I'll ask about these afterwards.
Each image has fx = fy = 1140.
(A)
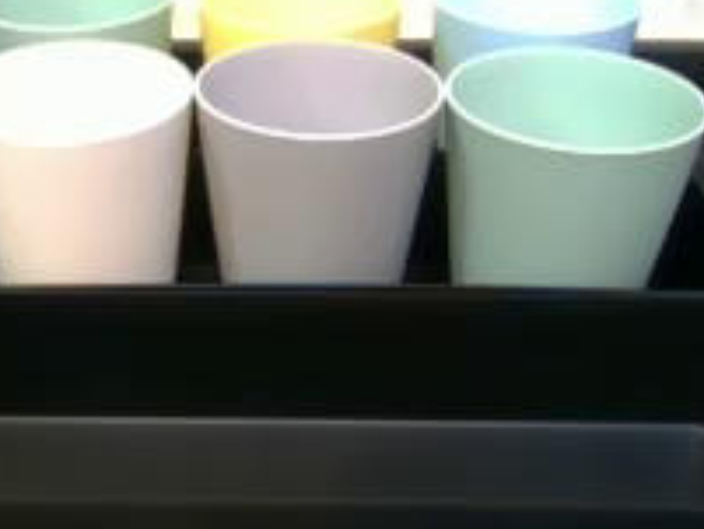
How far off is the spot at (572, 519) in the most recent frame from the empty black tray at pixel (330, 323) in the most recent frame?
Estimated: 9.5 centimetres.
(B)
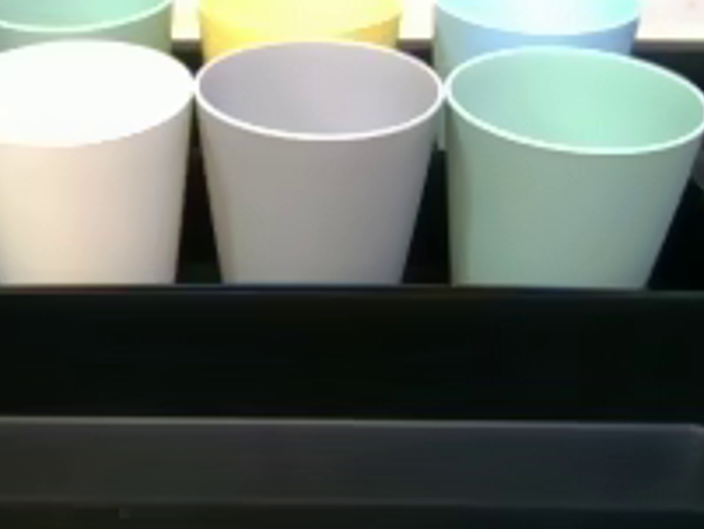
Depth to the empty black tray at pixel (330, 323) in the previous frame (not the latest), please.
The camera is 32.8 centimetres from the empty black tray at pixel (330, 323) in the previous frame (not the latest).
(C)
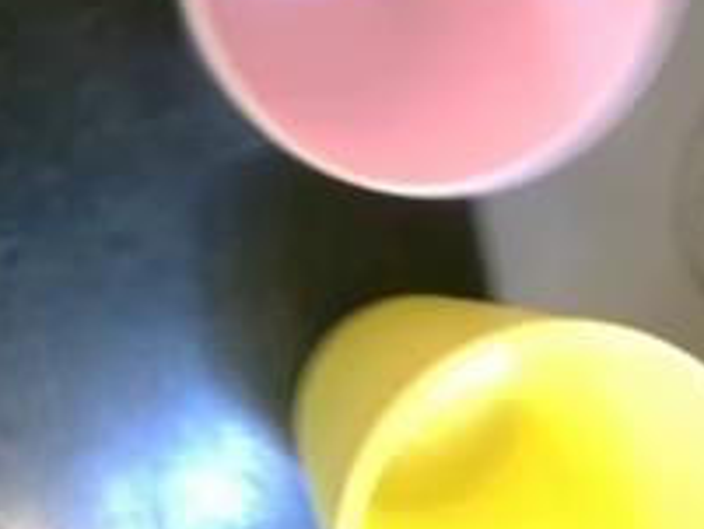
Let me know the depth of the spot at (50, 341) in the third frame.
That's 23.7 centimetres.
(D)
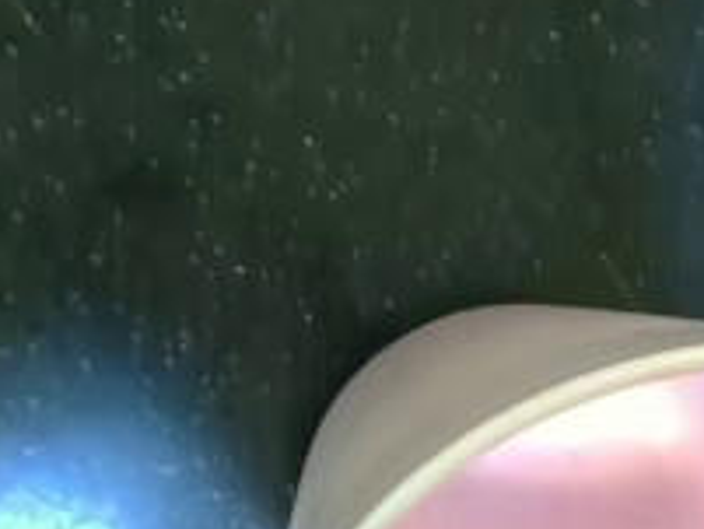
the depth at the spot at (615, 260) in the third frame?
Roughly 28.0 centimetres from the viewpoint.
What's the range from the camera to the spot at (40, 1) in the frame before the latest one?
Maybe 22.7 centimetres.
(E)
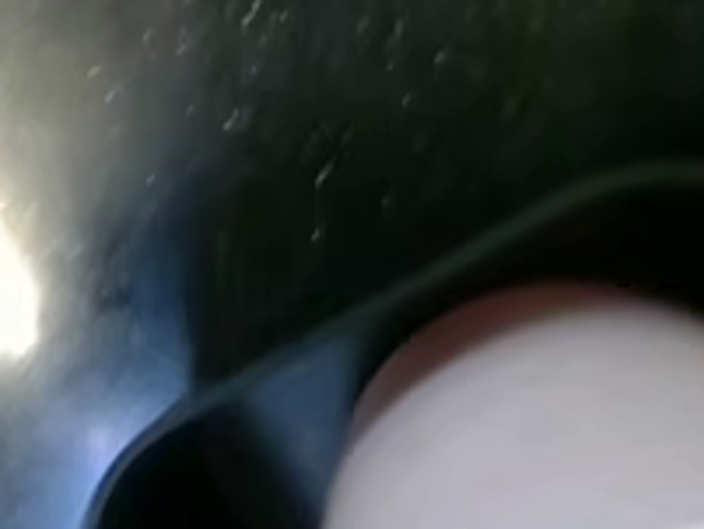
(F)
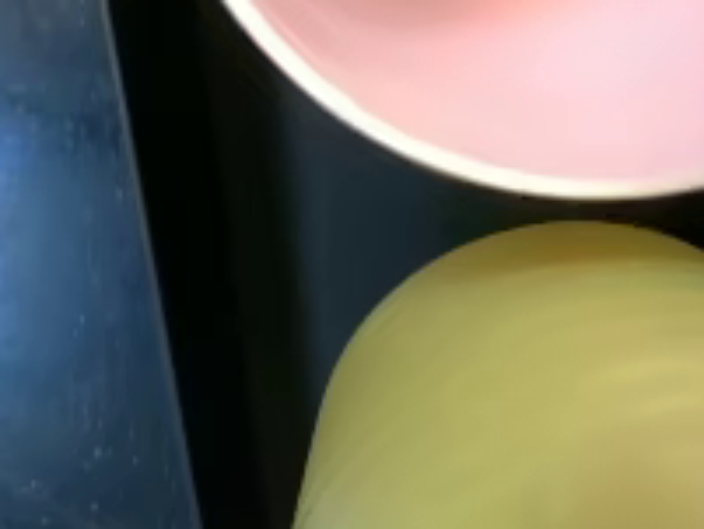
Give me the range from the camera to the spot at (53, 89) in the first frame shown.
36.3 centimetres, roughly.
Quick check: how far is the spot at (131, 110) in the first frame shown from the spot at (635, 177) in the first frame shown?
About 15.7 centimetres.
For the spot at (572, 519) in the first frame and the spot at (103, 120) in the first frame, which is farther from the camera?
It would be the spot at (103, 120) in the first frame.
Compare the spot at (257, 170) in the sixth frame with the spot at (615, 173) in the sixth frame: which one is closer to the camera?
Should be the spot at (615, 173) in the sixth frame.
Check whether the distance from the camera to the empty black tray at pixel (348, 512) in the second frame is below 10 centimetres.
no
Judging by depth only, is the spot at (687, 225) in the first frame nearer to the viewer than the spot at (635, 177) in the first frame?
no
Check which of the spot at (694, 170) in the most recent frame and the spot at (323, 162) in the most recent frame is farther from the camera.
It's the spot at (323, 162) in the most recent frame.
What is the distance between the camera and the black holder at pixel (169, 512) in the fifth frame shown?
Approximately 16.6 centimetres.
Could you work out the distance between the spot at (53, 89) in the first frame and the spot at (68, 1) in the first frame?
It comes to 6.8 centimetres.
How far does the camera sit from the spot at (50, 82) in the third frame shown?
Around 23.0 centimetres.
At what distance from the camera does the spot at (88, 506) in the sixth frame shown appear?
Around 20.1 centimetres.
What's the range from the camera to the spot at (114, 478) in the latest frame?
It's roughly 20.0 centimetres from the lens.
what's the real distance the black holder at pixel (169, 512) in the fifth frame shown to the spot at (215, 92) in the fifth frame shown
My estimate is 6.2 centimetres.
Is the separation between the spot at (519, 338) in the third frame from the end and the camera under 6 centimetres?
no
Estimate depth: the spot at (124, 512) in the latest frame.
That's 20.2 centimetres.
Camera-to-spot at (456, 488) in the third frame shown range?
Looks like 25.4 centimetres.
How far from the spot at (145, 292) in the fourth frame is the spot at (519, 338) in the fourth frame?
approx 4.7 centimetres
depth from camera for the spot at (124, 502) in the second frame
Close to 25.4 centimetres.
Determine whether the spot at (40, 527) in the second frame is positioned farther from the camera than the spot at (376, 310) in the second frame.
no
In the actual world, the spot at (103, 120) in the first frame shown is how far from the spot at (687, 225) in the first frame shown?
I get 19.3 centimetres.
